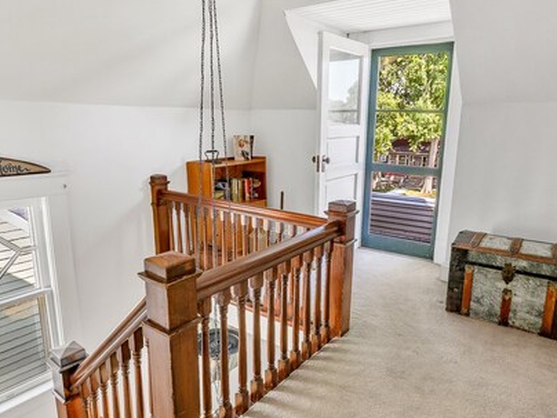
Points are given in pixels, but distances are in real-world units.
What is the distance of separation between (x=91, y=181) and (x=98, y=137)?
33 cm

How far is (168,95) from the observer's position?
3.58 meters

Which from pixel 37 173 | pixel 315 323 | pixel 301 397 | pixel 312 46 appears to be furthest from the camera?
pixel 312 46

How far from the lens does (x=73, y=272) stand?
125 inches

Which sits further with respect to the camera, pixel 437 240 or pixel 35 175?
pixel 437 240

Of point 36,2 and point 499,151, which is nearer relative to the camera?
point 36,2

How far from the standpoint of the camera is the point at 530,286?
2.56 m

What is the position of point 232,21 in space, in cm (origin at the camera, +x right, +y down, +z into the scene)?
(-35, -143, 332)

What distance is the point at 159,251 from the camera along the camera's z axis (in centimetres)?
371

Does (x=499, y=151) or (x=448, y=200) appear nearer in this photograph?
(x=499, y=151)

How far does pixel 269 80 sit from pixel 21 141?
210 cm

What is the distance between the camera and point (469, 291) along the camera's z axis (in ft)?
9.15

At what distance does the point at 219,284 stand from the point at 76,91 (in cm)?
208

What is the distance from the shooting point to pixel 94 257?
3.32 metres

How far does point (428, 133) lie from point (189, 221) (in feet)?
7.63

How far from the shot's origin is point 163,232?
368 cm

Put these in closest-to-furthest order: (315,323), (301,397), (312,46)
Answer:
(301,397), (315,323), (312,46)

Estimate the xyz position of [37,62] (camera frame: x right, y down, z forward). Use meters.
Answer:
(-1.45, -0.88, 2.64)

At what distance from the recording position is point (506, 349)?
8.00 ft

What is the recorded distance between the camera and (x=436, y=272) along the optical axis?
3773 mm

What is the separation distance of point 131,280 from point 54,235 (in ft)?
2.59

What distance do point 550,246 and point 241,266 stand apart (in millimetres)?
2110

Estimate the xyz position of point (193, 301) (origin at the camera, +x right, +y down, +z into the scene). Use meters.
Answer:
(-0.30, 0.32, 1.51)
